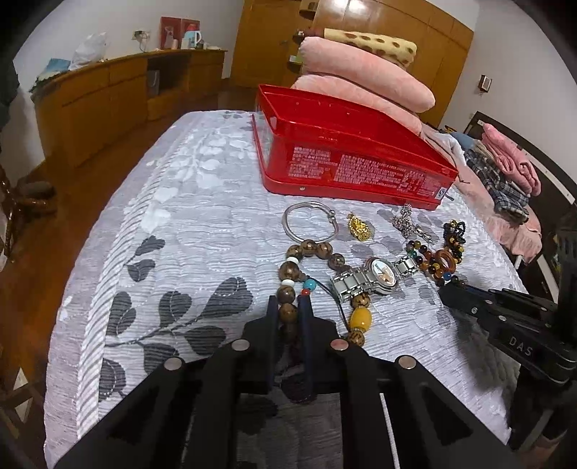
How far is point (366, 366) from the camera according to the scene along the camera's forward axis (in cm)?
6.3

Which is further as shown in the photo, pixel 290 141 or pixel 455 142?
pixel 455 142

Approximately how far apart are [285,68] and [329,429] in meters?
3.94

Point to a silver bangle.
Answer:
[310, 222]

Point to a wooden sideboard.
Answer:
(108, 97)

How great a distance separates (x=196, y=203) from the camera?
16.7cm

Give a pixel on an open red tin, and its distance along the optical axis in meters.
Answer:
(353, 159), 0.181 meters

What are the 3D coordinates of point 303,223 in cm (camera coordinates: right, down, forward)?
(1.2, -1.8, 17.8)

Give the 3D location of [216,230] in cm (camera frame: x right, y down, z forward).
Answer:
(-5.2, -1.1, 15.3)

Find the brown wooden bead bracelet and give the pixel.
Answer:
(310, 253)

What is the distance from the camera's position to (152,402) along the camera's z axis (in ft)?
0.15

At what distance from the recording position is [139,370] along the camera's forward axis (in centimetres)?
7.9

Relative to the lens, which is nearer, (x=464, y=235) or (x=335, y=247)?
(x=335, y=247)

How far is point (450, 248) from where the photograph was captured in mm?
197

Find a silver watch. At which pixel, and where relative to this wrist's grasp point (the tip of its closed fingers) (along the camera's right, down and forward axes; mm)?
(375, 278), offset (60, -12, 13)

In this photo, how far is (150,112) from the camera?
1252mm

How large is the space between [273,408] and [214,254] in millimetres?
99

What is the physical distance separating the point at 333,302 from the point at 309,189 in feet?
0.36

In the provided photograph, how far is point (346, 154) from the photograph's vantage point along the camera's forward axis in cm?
17.6

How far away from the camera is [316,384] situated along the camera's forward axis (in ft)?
0.20

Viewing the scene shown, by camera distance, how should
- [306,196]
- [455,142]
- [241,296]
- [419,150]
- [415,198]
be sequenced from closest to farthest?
[241,296], [306,196], [415,198], [419,150], [455,142]

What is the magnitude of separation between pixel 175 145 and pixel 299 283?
0.23 metres
